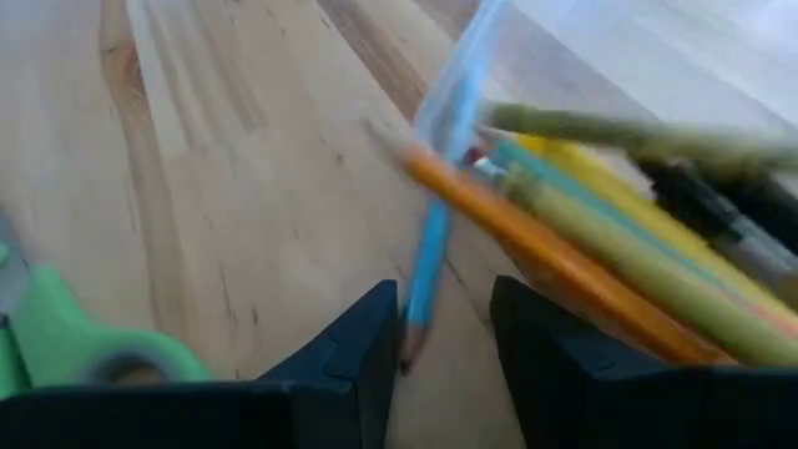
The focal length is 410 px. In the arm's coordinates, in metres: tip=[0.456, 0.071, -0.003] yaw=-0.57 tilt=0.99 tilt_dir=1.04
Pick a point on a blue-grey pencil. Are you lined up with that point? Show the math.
Blue-grey pencil: at (429, 261)
Spot straight below the gripper: (446, 298)
Offset right in the picture ≈ -0.005 m
Offset up in the picture ≈ 0.011 m
Picture right, in the arm's axes = (cos(yaw), sin(yaw)) = (cos(-0.57), sin(-0.57)) = (0.842, -0.540)
Picture up, in the arm's axes = (-sin(yaw), cos(yaw)) = (0.540, 0.842)
Move = offset right × picture right + offset up × picture up = -0.005 × (0.842, -0.540) + 0.011 × (0.540, 0.842) = (0.002, 0.012) m
Goal = tip + move = (0.456, 0.071) + (0.002, 0.012) = (0.458, 0.083) m
Distance to move = √(0.002² + 0.012²) = 0.012 m
Lined up (within 0.02 m)? 0.012 < 0.02, so yes
